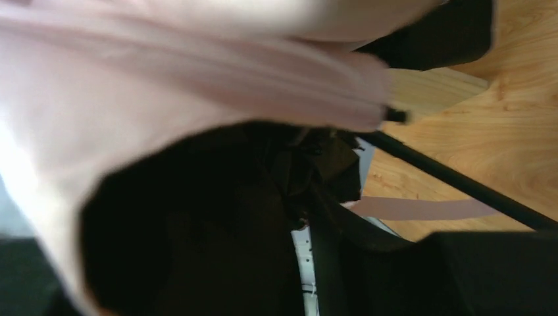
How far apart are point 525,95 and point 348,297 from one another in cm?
44.8

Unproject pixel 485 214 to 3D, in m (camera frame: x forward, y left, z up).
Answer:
(0.387, -0.291, -0.080)

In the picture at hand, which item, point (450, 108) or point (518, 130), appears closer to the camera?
point (518, 130)

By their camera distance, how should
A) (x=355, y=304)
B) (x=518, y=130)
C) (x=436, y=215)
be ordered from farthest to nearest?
(x=436, y=215), (x=518, y=130), (x=355, y=304)

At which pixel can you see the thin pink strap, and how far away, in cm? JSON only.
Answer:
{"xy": [421, 209], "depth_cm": 51.2}

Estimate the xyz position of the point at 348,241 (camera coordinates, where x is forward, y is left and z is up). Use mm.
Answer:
(75, -19, -23)

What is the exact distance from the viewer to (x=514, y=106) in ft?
1.25

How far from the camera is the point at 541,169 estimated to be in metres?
0.33

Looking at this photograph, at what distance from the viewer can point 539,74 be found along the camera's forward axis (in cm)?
36.0

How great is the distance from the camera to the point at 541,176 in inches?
13.01

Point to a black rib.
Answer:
(460, 185)

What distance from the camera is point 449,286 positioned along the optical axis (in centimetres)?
3.7

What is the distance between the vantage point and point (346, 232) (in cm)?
8.2

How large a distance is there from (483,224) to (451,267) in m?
0.45

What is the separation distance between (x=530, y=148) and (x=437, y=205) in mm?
164

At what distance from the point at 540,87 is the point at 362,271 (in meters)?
0.45

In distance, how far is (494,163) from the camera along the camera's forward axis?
0.39 m

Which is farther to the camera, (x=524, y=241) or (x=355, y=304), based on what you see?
(x=355, y=304)

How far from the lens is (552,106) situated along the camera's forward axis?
0.34 meters
